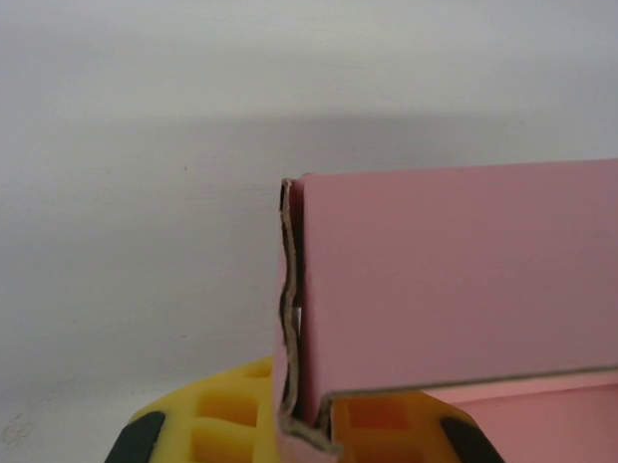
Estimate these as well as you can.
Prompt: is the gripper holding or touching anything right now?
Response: it seems to have the edge of the pink cardboard between its yellow fingers.

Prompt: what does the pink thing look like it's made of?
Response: cardboard

Prompt: Along the viewing direction, how far away is pixel x=382, y=28? Roughly is fine. Write numbers in words.
Response: Three hundred three millimetres.

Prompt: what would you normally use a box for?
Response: it's for storing or carrying things.

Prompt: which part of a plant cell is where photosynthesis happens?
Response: the chloroplast

Prompt: What's the z-distance of the box wall at pixel x=462, y=280 from the camera? Roughly is fine. Write numbers in words.
Response: Seventy millimetres.

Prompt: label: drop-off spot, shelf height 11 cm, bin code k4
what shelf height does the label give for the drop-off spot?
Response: the label gives a shelf height of 11 cm.

